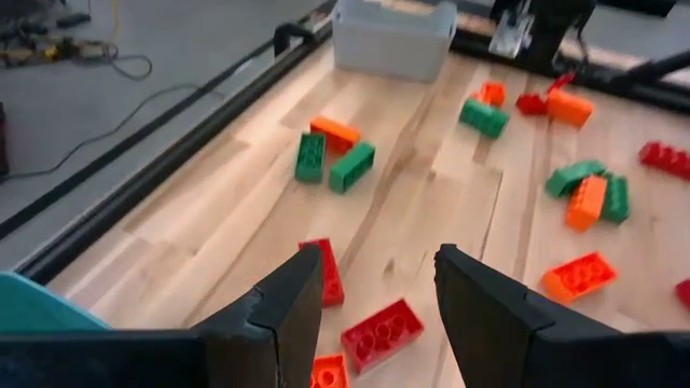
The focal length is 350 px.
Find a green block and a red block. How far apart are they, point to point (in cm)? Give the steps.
Green block: pixel (353, 165), depth ≈ 39.9 cm
Red block: pixel (391, 328), depth ≈ 29.4 cm
Offset in the image plane ≈ 15.0 cm
Depth offset = 39.9 - 29.4 = 10.5 cm
Distance = √(offset in the image plane² + depth offset²) = √(15.0² + 10.5²) = 18.3 cm
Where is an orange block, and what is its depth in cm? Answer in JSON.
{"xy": [583, 213], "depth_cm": 38.2}
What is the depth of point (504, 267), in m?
0.361
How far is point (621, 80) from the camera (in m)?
0.571
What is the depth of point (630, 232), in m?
0.402
